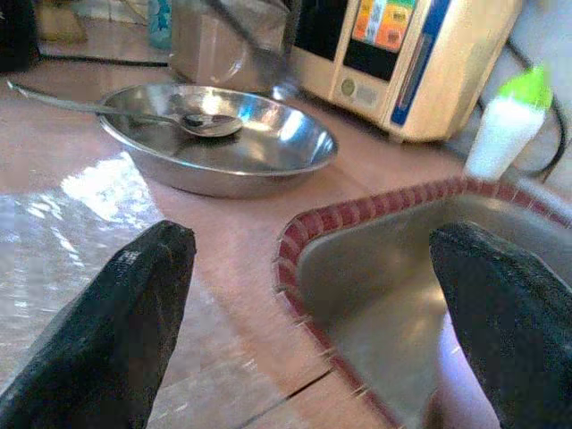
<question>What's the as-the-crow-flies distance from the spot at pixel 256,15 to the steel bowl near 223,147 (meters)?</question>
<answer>about 0.178 m</answer>
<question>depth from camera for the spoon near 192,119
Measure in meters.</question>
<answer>about 0.324 m</answer>
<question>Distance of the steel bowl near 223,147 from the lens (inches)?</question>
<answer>about 12.4 in</answer>
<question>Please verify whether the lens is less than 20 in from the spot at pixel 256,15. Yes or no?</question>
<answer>yes</answer>
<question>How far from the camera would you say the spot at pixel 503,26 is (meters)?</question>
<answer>about 0.384 m</answer>
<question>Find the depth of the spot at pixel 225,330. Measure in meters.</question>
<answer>about 0.155 m</answer>
